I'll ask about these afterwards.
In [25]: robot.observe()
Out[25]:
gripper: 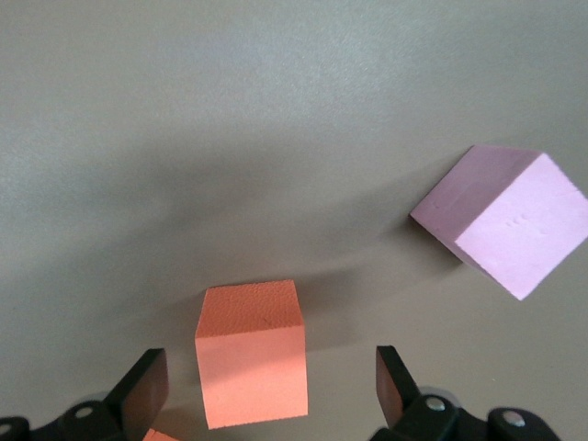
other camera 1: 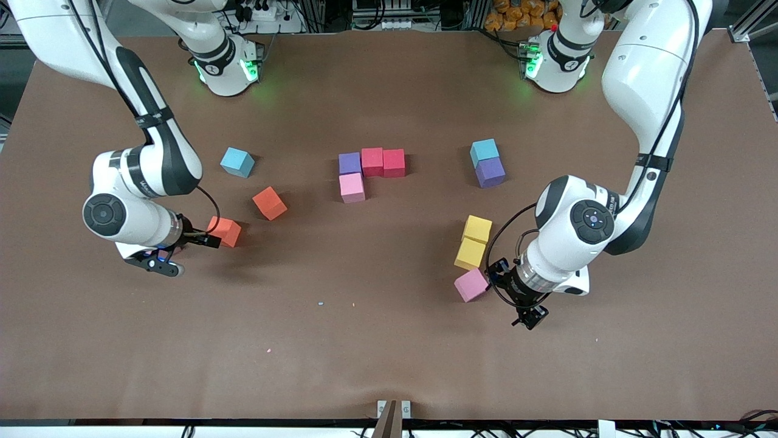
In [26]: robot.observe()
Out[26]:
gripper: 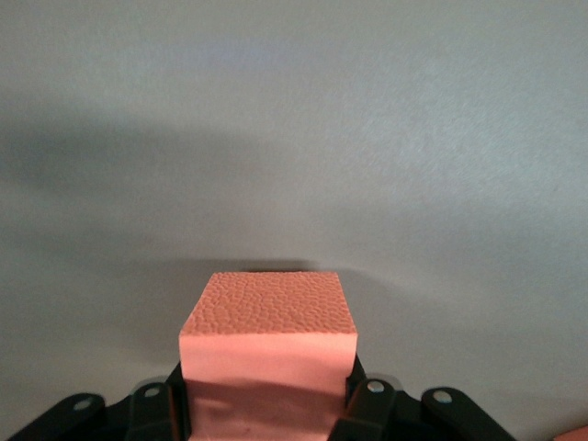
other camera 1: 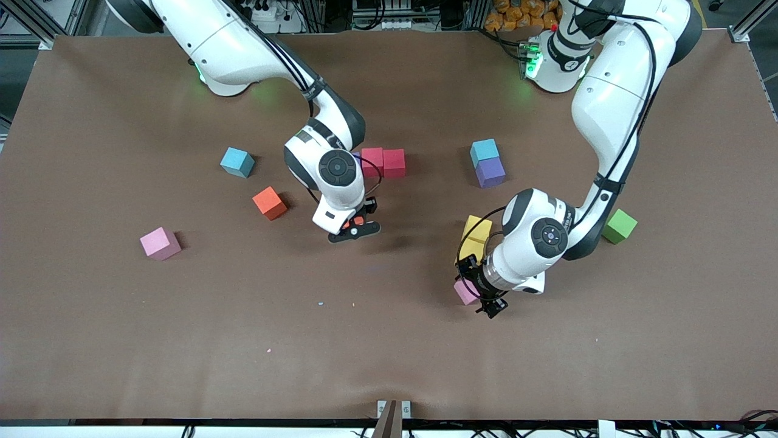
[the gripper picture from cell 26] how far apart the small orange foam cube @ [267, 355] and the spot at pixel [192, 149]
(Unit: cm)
11.1 centimetres

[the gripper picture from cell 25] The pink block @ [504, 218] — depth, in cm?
18.4 centimetres

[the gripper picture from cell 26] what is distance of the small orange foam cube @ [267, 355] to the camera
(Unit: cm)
12.0 centimetres

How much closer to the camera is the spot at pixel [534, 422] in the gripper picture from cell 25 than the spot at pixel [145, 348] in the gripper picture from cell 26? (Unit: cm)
10.9 centimetres

